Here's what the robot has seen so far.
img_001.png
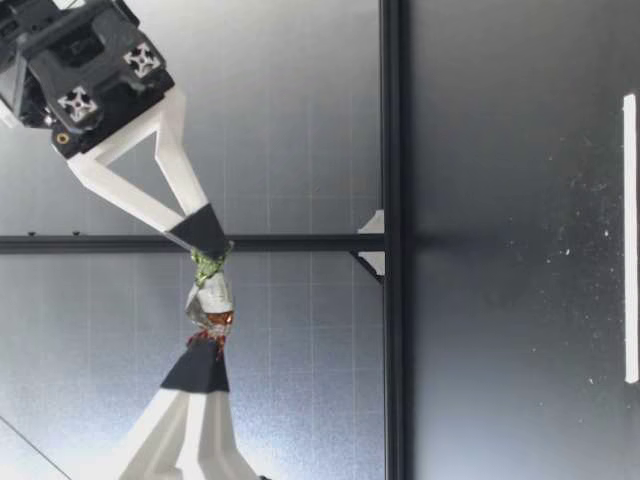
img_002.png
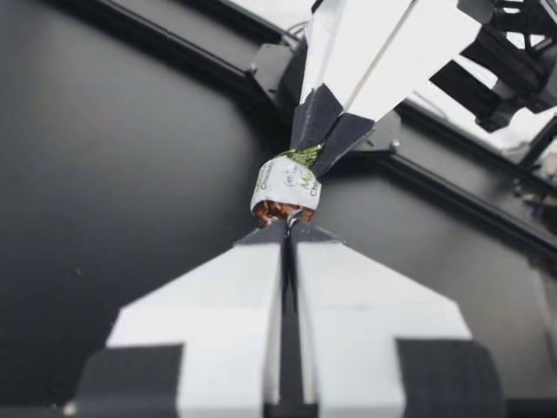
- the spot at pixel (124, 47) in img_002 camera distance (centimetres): 60.3
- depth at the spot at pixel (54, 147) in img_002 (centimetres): 45.0
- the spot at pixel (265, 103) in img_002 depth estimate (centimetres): 63.6
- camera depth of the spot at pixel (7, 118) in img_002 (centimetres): 45.0
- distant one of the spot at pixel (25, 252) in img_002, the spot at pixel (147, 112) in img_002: spot at pixel (147, 112) in img_002
